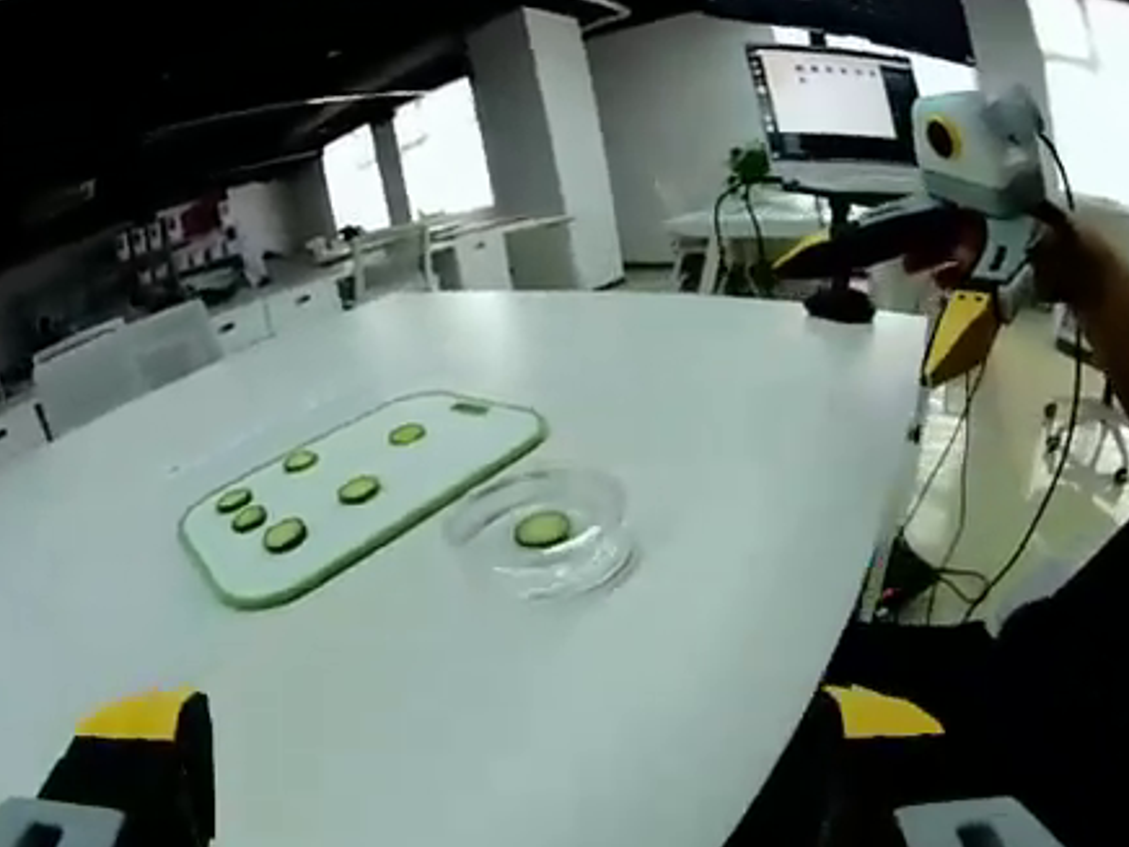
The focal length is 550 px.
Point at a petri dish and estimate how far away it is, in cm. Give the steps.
Location: (545, 532)
Endpoints: (459, 550), (621, 518)
Apparent size = √((621 − 459)² + (550 − 518)²) = 165 px
Real size ≈ 9.9 cm
Depth = focal length × real size / apparent size = 550 × 9.9 / 165 = 33.0 cm
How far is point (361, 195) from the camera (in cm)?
590.8
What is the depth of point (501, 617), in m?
0.265
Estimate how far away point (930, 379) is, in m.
0.181
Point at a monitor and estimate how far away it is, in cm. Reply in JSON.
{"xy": [832, 104], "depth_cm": 69.0}
